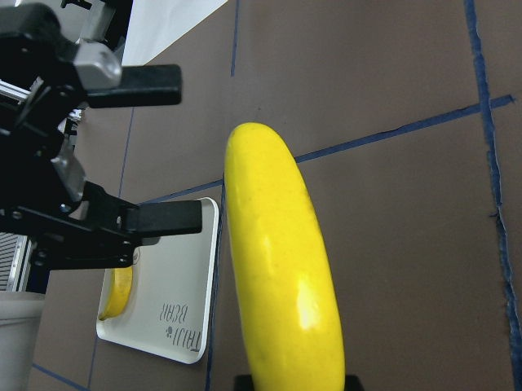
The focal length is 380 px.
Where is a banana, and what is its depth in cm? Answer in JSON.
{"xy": [290, 322], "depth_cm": 12.2}
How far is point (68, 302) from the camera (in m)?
1.00
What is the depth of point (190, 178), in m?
0.72
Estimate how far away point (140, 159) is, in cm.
89.6
